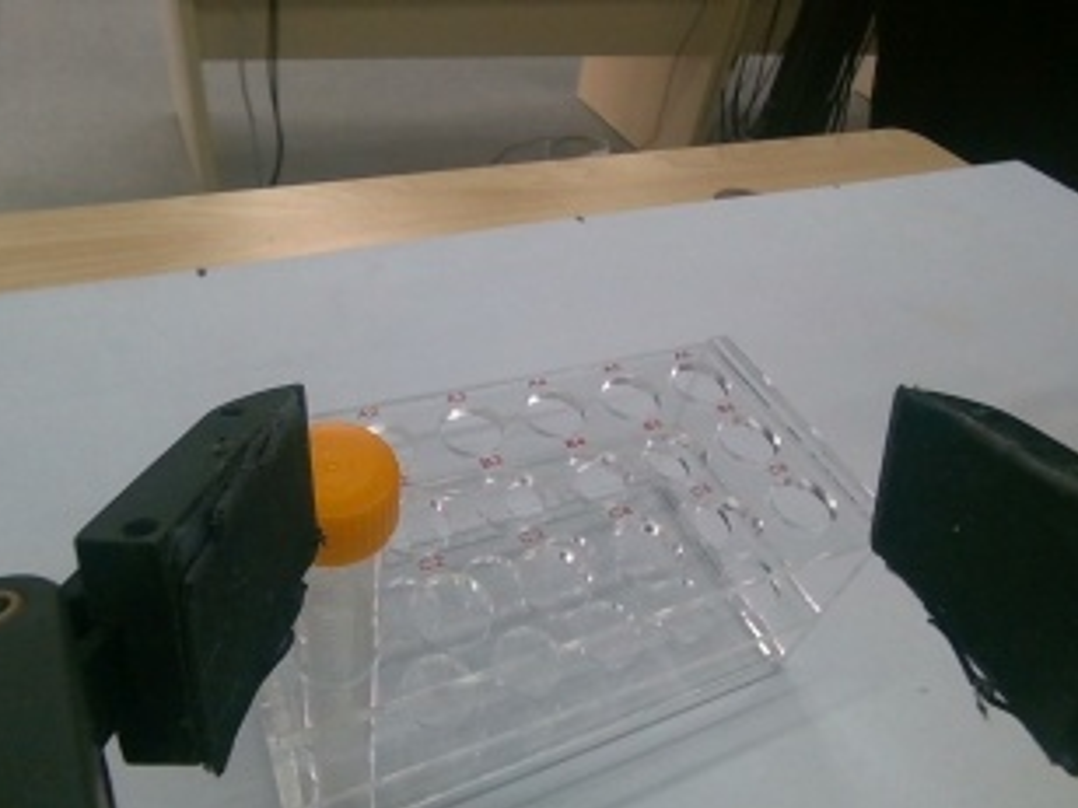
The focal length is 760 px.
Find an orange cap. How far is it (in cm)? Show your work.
Position in the image: (355, 463)
Edge pixels: (357, 428), (357, 557)
Apparent span = 557 - 428 = 129 px
True span ≈ 2.0 cm
Distance = focal length * true span / apparent span = 760 * 2.0 / 129 = 11.8 cm
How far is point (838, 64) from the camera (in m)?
1.426
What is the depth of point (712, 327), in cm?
36.9
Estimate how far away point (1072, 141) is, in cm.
109.7
